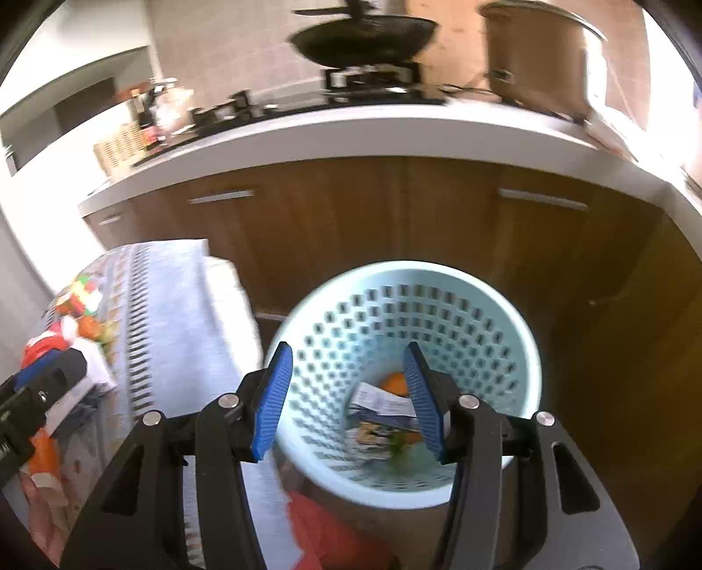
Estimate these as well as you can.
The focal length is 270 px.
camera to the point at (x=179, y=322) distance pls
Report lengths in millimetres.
roughly 243 millimetres

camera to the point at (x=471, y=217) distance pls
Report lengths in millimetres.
roughly 342 millimetres

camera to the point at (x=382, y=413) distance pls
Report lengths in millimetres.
roughly 404 millimetres

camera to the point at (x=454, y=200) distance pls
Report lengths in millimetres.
roughly 330 millimetres

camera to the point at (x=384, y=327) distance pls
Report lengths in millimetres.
roughly 392 millimetres

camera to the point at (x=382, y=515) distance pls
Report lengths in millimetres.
roughly 281 millimetres

